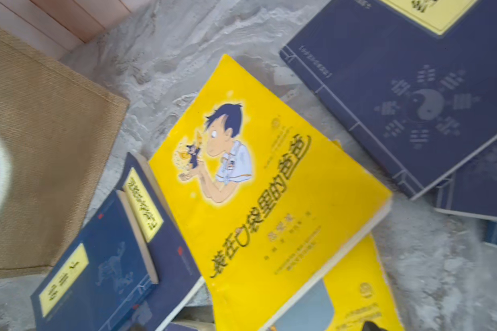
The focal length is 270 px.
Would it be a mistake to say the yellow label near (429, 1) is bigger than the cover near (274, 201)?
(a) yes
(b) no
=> (a)
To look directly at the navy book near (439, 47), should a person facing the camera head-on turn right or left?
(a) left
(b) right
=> (a)
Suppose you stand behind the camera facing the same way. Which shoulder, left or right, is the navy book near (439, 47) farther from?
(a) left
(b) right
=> (a)
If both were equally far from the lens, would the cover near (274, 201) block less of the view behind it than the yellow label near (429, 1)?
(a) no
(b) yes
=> (a)
